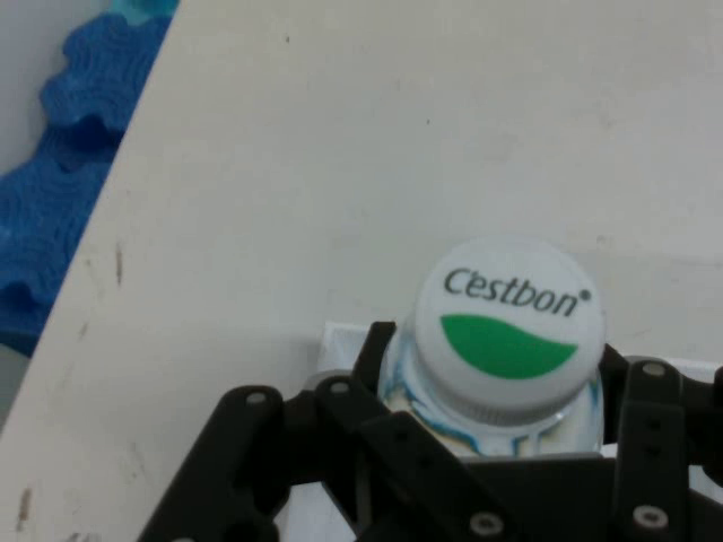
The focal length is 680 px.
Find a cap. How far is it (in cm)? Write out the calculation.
Position in the image: (511, 316)
Edge pixels: (502, 236), (516, 424)
Size in the image = √((516 − 502)² + (424 − 236)²) = 189 px
Real size ≈ 4.0 cm
Depth = focal length × real size ÷ size in the image = 680 × 4.0 ÷ 189 = 14.4 cm
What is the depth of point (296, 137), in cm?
46.4
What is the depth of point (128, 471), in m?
0.384
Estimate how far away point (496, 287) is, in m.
0.141
